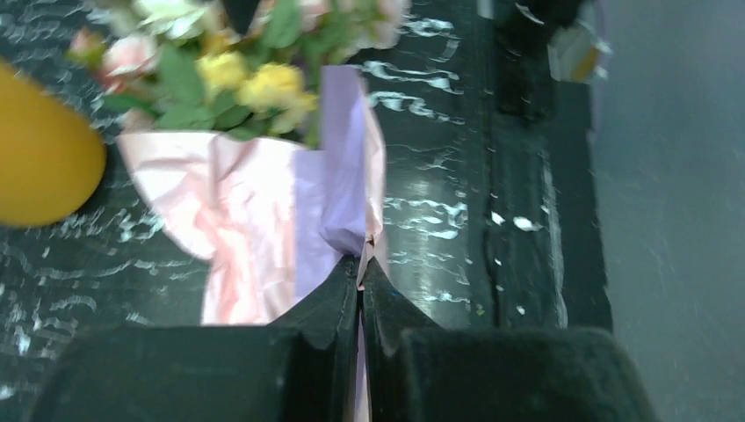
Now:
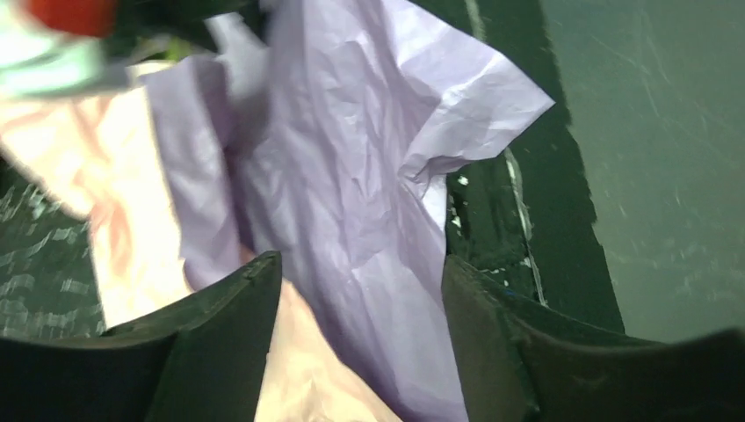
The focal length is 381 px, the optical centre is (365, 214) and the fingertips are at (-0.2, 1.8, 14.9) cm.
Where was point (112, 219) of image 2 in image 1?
[226, 268]
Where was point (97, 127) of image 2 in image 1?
[224, 180]
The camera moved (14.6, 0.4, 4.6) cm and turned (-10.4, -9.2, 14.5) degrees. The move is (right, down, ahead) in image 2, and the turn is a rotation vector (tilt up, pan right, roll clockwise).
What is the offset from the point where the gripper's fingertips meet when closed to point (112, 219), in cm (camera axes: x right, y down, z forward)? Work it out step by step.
Same point in image 1: (226, 268)
Lens distortion: small
Corrected for the turn = (226, 268) rotated by (10.4, 9.2, -14.5) degrees = (301, 222)
Shift in x = 301 - 112 = 189 px
Pixels from centre = 301 - 365 = -64 px
Depth = (focal length · move right - pixels from centre · move ahead) / shift = (381 · 14.6 - (-64) · 4.6) / 189 = (5562.6 - (-294.4)) / 189 = 5857 / 189 = 31.0 cm
Right of the camera ≈ -20.9 cm
Down from the camera ≈ 0.4 cm
Offset = (right, down, depth) - fingertips = (-20.9, 0.4, 31.0) - (-0.2, 1.8, 14.9) = (-20.7, -1.4, 16.1) cm
Between the fingers? no
